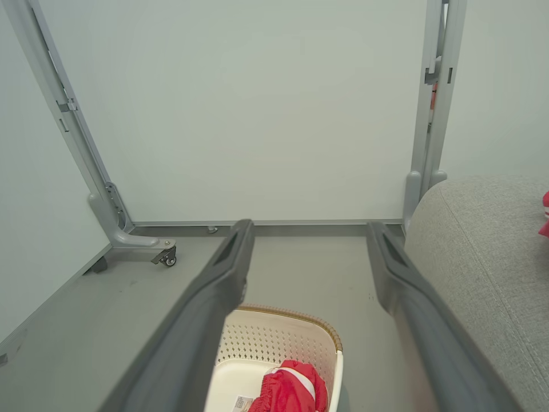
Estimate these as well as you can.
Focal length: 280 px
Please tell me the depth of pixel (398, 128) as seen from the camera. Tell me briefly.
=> From the viewpoint of this photo, pixel (398, 128) is 693 mm away.
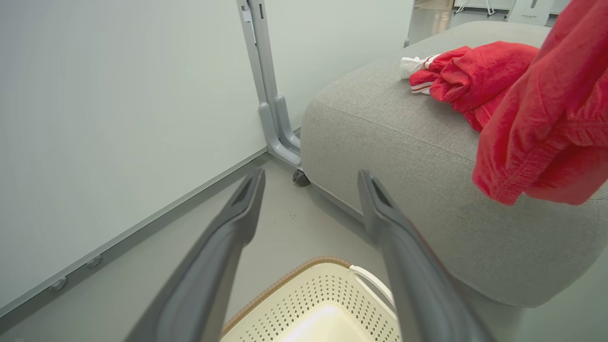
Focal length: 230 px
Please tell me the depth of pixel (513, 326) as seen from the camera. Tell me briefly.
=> From the viewpoint of this photo, pixel (513, 326) is 407 mm away.
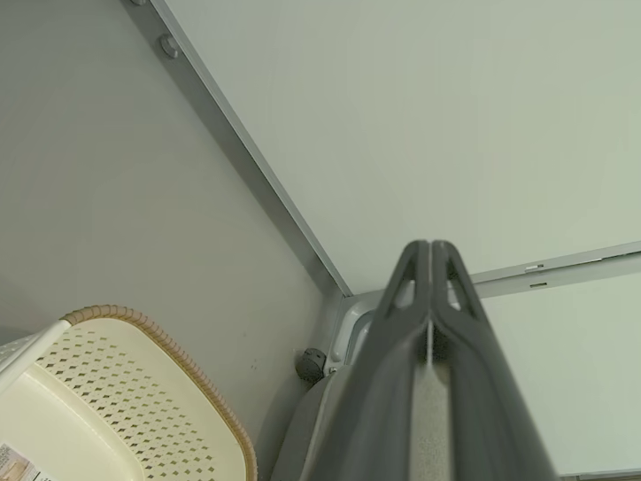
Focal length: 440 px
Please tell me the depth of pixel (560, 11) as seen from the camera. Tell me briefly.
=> From the viewpoint of this photo, pixel (560, 11) is 512 mm away.
